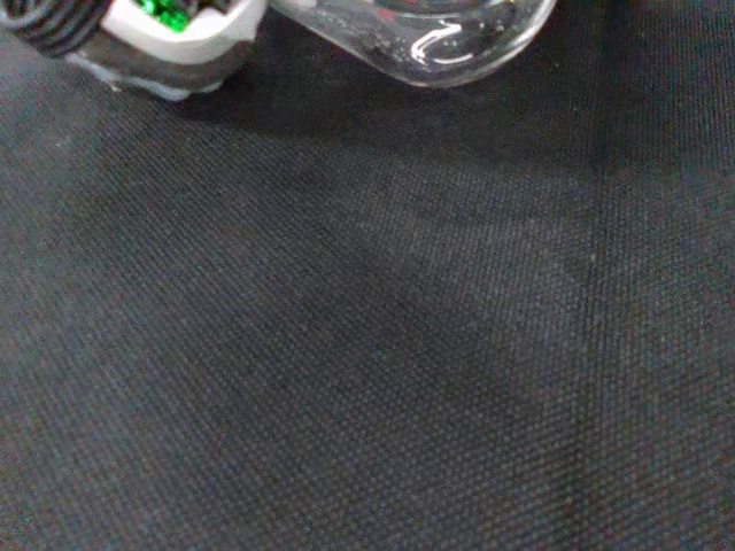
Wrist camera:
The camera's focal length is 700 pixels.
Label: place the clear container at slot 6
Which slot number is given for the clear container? Slot 6
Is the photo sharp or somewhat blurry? Somewhat blurry
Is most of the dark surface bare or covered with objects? Mostly bare
How far into the scene is the cloth @ (343, 367), counting from the camera? (Unit: meters) A rough figure will do. Leave out the unit. 0.09
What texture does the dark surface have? It has a fine, dotted, woven-looking texture.
distance from camera to point (521, 489)? (Unit: meters) A rough figure will do. Leave out the unit. 0.08
